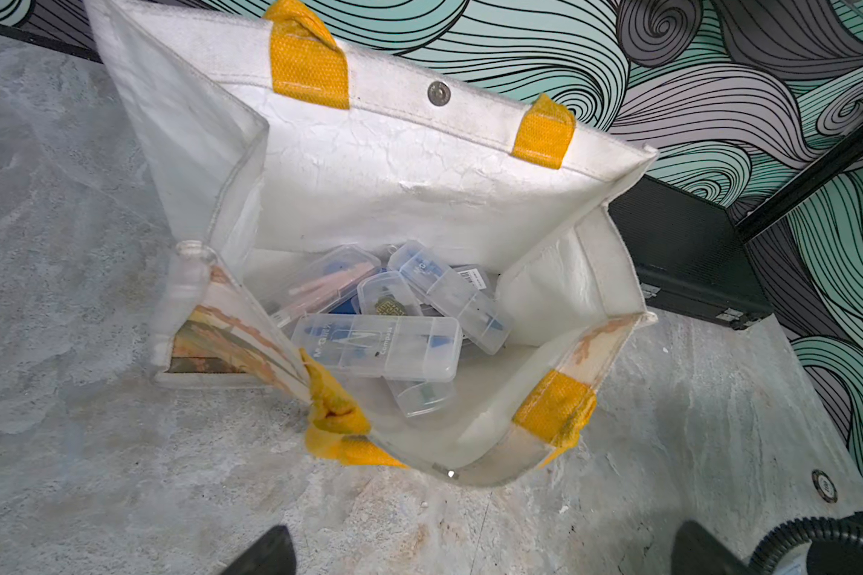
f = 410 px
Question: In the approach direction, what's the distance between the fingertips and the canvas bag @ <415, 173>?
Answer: roughly 0.212 m

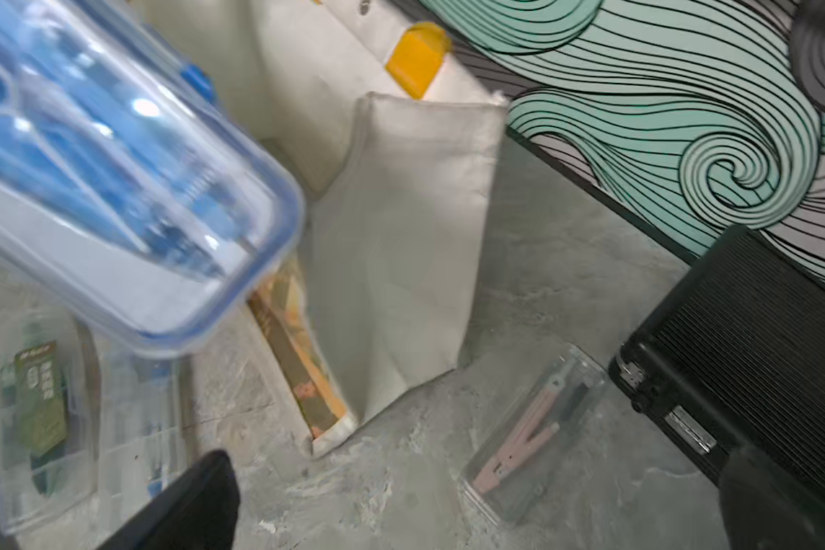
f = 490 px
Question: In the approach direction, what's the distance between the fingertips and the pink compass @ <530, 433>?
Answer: roughly 0.198 m

